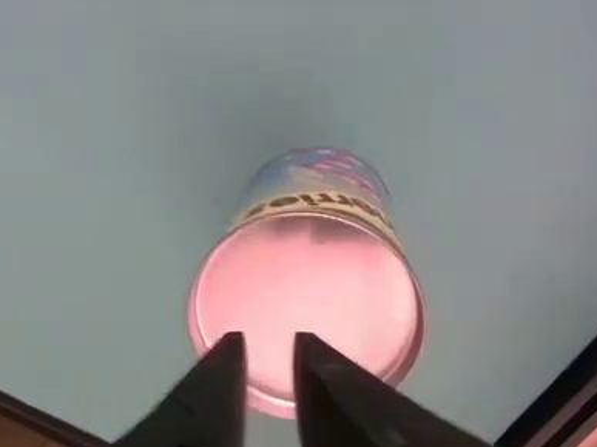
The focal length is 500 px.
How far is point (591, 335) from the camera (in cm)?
22.4
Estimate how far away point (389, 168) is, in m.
0.214
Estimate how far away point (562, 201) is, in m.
0.204
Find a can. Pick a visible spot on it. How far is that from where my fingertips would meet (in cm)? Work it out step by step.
Where the fingertips would meet: at (280, 356), depth ≈ 10.9 cm
Can: at (304, 270), depth ≈ 14.2 cm
Ahead = object depth − fingertip depth = 14.2 − 10.9 = 3.3 cm
Right of the fingertips ≈ 1.0 cm
Down from the fingertips ≈ -1.9 cm
Total distance = √(ahead² + right² + down²) = √(3.3² + 1.0² + (-1.9)²) = 3.9 cm
